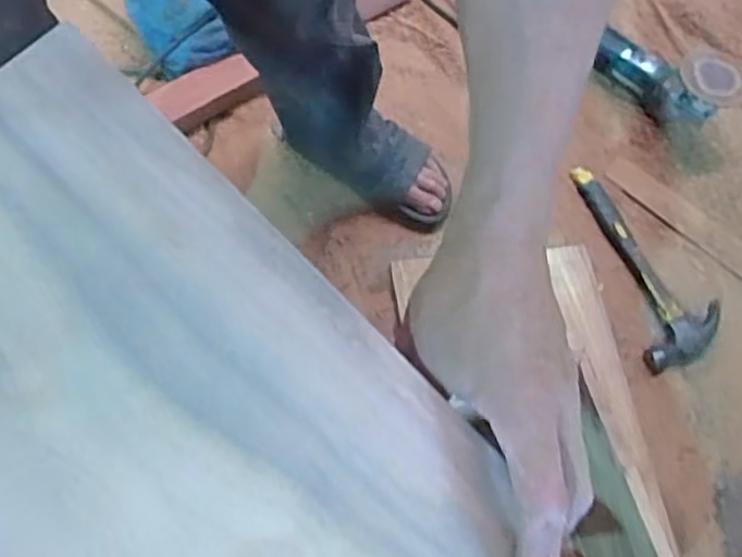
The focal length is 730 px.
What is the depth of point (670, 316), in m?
1.00
